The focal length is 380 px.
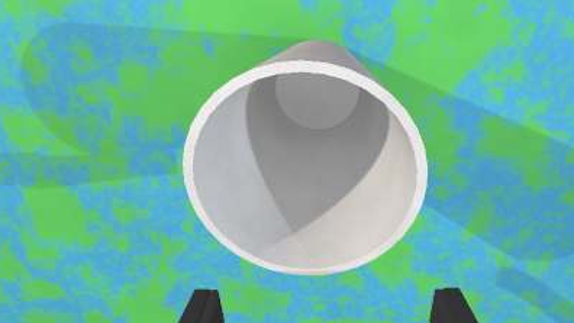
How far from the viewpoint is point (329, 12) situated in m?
0.190

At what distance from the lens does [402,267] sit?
0.845 feet

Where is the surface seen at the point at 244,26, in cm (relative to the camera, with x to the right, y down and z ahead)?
(-2.1, -7.0, 19.9)

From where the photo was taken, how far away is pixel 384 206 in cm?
13.1

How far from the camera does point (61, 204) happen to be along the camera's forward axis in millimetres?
266

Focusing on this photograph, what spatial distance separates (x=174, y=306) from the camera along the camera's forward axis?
30.0 cm

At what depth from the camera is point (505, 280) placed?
0.829ft

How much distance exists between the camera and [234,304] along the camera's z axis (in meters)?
0.292

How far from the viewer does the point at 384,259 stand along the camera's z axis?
25.6 centimetres

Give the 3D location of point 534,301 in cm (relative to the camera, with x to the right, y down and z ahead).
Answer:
(18.0, 10.2, 25.8)

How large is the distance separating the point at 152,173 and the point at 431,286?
8.15 inches

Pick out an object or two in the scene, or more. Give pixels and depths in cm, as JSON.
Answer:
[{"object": "cup", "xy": [306, 162], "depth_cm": 18.5}]
